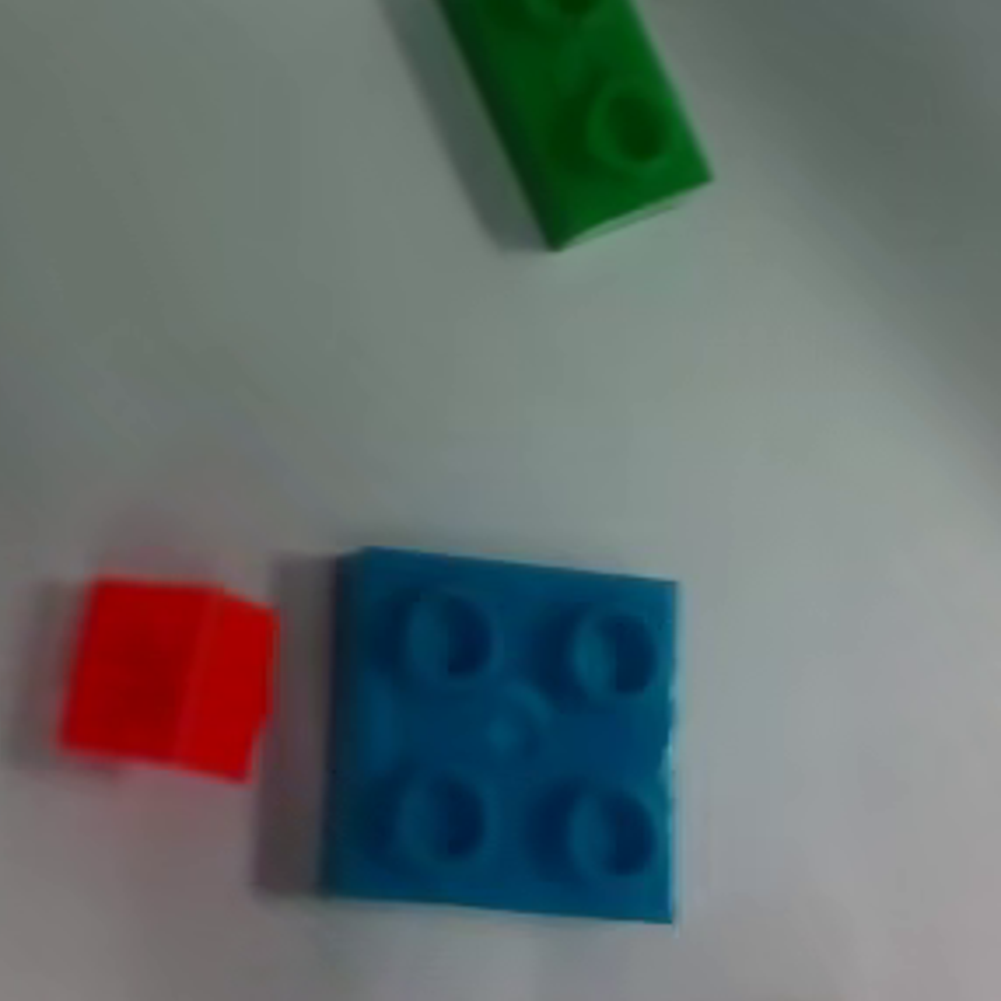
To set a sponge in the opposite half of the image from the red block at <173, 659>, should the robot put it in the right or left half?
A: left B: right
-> B
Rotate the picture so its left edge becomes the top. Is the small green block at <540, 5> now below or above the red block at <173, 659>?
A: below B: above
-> A
